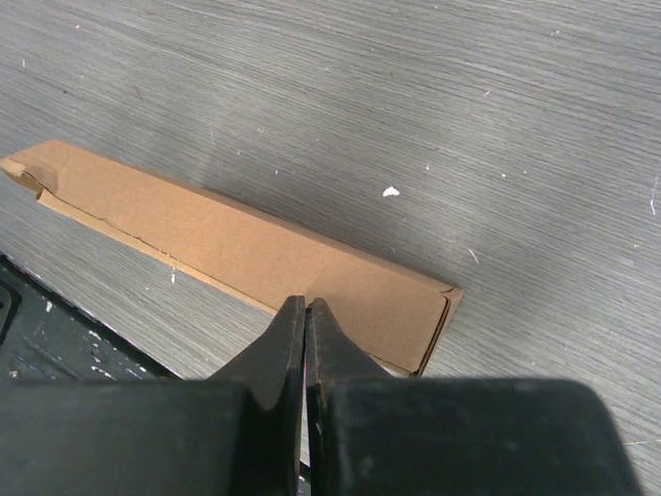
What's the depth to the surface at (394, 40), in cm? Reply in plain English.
The surface at (394, 40) is at a depth of 29.3 cm.
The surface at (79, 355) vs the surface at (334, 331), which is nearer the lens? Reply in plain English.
Of the surface at (79, 355) and the surface at (334, 331), the camera is closer to the surface at (334, 331).
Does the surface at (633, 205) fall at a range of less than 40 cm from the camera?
yes
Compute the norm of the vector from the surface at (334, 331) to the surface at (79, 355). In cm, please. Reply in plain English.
Measured point to point, the surface at (334, 331) and the surface at (79, 355) are 34.3 cm apart.
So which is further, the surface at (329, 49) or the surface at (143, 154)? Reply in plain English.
Of the pair the surface at (329, 49) and the surface at (143, 154), the one farther out is the surface at (143, 154).
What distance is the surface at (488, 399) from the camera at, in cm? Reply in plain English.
The image puts the surface at (488, 399) at a depth of 3.3 cm.
